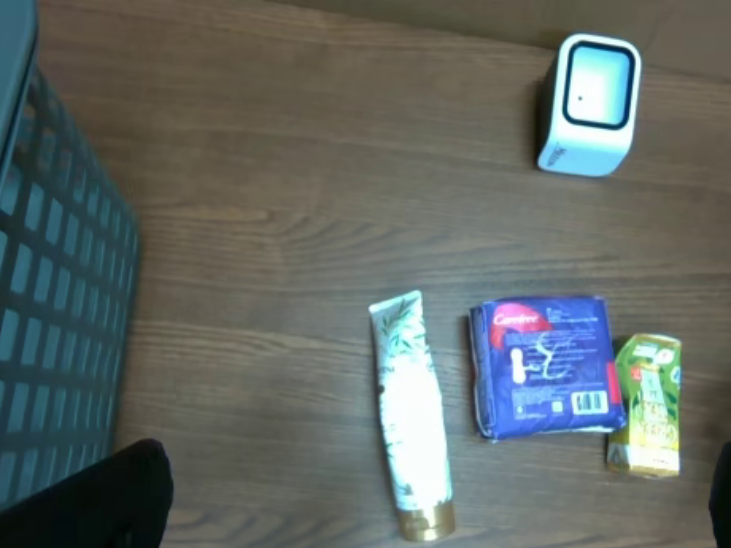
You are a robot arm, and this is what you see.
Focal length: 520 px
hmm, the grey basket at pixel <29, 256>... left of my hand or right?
left
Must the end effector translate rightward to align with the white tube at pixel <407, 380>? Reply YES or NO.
NO
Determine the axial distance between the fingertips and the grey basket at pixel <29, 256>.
The grey basket at pixel <29, 256> is 0.182 m ahead.
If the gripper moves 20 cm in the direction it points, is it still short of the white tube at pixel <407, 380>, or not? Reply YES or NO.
YES
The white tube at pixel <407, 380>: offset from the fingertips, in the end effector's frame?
The hand-frame displacement from the fingertips to the white tube at pixel <407, 380> is 0.023 m to the left, 0.197 m down and 0.297 m forward.
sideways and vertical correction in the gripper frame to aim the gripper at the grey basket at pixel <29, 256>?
The in-plane displacement from the gripper axis to the grey basket at pixel <29, 256> amounts to 0.217 m to the left and 0.033 m down.
